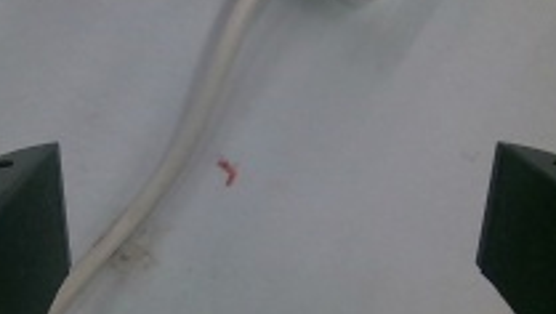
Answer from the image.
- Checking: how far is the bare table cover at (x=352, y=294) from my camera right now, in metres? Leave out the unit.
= 0.25
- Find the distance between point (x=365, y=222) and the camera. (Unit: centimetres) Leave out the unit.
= 25
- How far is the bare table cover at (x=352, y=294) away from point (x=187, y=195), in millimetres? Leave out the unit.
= 82
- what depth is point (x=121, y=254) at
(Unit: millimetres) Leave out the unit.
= 231
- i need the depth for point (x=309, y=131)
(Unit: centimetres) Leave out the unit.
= 24
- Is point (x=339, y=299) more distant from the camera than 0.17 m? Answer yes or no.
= yes
